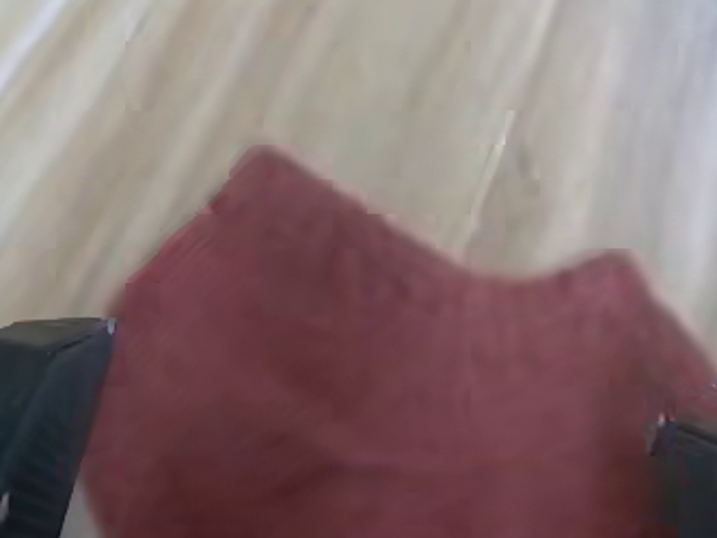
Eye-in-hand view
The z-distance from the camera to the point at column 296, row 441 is 10.3 cm.
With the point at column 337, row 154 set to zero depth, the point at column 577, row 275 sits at -2.0 cm.
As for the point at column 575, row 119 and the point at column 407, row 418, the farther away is the point at column 575, row 119.
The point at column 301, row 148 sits 14.6 cm from the camera.
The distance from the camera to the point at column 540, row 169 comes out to 15.1 cm.
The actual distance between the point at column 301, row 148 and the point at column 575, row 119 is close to 5.1 cm.
